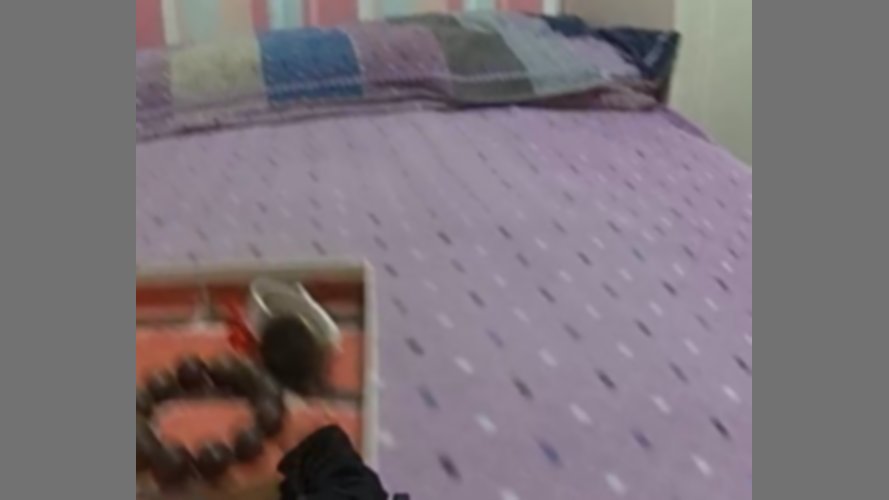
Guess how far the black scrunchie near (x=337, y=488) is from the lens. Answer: 0.111 m
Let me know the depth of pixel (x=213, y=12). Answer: 1.448 m
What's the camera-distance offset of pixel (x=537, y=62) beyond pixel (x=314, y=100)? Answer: 0.156 m
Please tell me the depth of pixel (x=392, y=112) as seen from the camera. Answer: 1.010 m
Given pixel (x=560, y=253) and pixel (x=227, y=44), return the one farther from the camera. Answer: pixel (x=227, y=44)
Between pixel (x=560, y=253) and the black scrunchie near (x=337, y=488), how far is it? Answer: 0.399 m
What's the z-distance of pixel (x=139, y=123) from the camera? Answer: 0.901 m
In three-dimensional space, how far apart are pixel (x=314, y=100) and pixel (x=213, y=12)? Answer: 0.741 m
